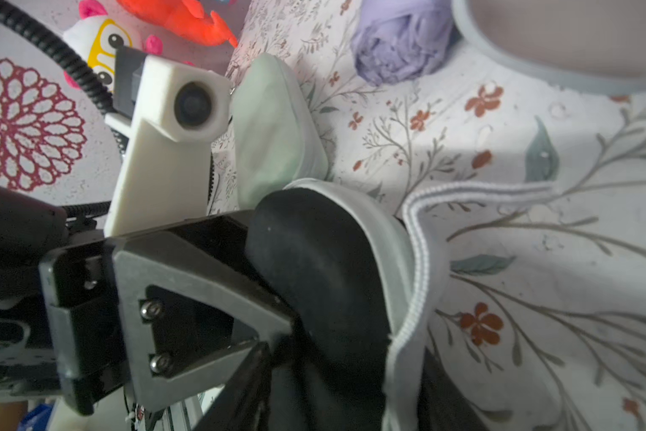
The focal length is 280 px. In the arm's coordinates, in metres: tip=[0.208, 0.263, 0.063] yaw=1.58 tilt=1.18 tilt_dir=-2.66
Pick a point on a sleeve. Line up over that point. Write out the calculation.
Sleeve: pixel (323, 284)
Going straight down, the gripper lands at: (340, 360)
Gap right in the image ~ 0.012 m (measured in the arm's xy plane; from this camera angle, the point appears left of the landing spot)
Gap up in the image ~ 0.019 m
Image right, in the arm's axes = (cos(yaw), sin(yaw)) = (cos(1.58), sin(1.58)) = (-0.009, 1.000)
Image up, in the arm's axes = (-sin(yaw), cos(yaw)) = (-1.000, -0.009)
Move = gap right * image right + gap up * image up = 0.012 * (-0.009, 1.000) + 0.019 * (-1.000, -0.009) = (-0.019, 0.012) m
New position = tip + move = (0.208, 0.263) + (-0.019, 0.012) = (0.189, 0.275) m
Distance to move = sqrt((-0.019)**2 + 0.012**2) = 0.022 m
Already lined up (within 0.02 m)? 0.022 >= 0.02, so no
